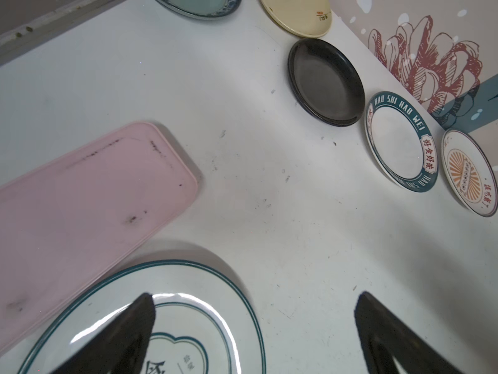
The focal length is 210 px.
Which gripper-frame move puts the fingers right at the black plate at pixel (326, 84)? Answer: right 12.9 centimeters, then up 6.7 centimeters, then forward 32.4 centimeters
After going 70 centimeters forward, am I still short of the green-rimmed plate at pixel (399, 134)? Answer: no
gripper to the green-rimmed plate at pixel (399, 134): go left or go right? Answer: right
